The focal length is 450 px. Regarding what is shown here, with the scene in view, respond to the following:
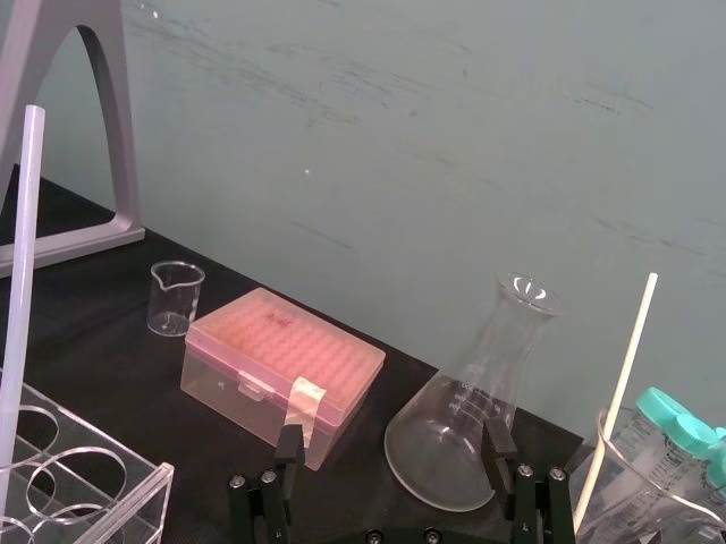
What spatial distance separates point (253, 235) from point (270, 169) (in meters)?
0.119

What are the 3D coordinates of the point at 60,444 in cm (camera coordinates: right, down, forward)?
(-16.7, 9.1, 24.1)

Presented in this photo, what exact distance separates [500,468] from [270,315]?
0.696ft

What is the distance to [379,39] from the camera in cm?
59.8

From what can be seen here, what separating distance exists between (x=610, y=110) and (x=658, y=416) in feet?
1.378

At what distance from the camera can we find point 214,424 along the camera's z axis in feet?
0.960

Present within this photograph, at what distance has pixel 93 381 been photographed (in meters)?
0.293

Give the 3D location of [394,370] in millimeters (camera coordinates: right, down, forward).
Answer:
(24, 83, 406)

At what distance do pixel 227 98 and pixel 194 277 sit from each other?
449mm

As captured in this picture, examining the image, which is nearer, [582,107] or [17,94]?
[17,94]

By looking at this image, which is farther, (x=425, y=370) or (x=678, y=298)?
(x=678, y=298)

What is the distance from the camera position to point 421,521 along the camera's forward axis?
10.89 inches

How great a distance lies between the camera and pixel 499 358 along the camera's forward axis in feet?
0.867

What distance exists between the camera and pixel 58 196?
489 millimetres

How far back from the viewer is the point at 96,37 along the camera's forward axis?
1.088ft

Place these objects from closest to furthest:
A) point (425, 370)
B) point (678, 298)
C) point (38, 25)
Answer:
point (38, 25), point (425, 370), point (678, 298)

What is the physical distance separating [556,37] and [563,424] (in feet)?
1.789

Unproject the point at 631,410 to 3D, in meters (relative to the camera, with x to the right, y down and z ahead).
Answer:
(0.169, 0.084, 0.284)

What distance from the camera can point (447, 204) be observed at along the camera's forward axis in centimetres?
64.0

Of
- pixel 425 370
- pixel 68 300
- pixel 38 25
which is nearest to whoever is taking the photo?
pixel 38 25

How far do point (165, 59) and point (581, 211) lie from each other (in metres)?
0.672

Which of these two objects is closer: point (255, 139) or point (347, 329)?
point (347, 329)

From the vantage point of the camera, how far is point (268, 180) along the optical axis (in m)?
0.720
